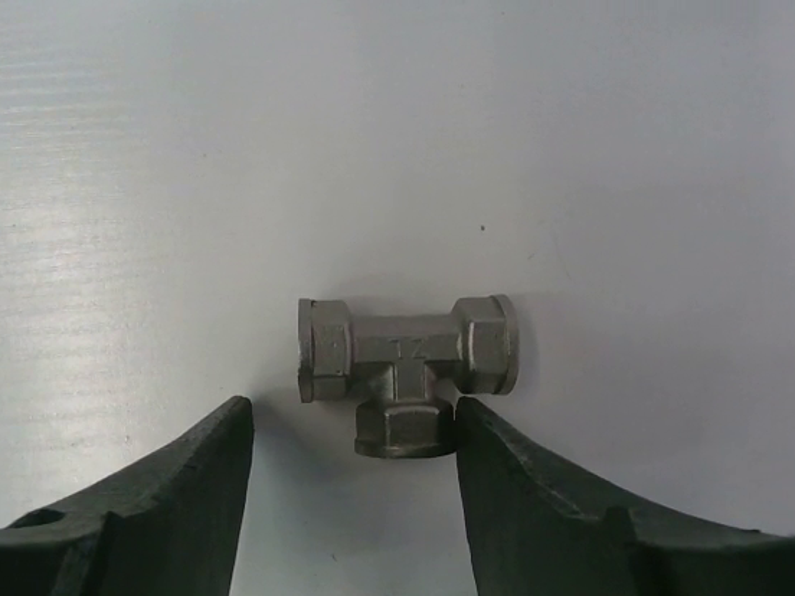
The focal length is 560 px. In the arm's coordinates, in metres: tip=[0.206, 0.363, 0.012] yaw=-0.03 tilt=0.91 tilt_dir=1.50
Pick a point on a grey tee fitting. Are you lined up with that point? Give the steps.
Grey tee fitting: at (401, 359)
Spot straight below the gripper: (353, 409)
Offset right in the image ≈ 0.012 m
Offset up in the image ≈ 0.013 m
Image right, in the arm's axes = (cos(yaw), sin(yaw)) = (cos(-0.03), sin(-0.03)) = (1.000, -0.030)
Image up, in the arm's axes = (-sin(yaw), cos(yaw)) = (0.030, 1.000)
Move = offset right * image right + offset up * image up = 0.012 * (1.000, -0.030) + 0.013 * (0.030, 1.000) = (0.012, 0.013) m
New position = tip + move = (0.206, 0.363) + (0.012, 0.013) = (0.218, 0.376) m
Length of the move = sqrt(0.012^2 + 0.013^2) = 0.018 m
Lined up (within 0.02 m)? 0.018 < 0.02, so yes
